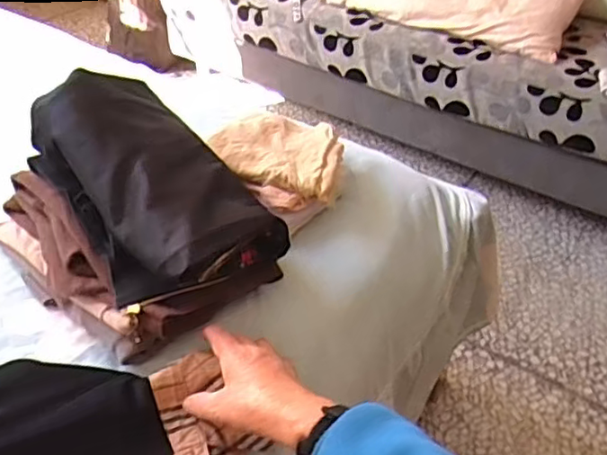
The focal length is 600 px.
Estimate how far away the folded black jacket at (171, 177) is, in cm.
64.8
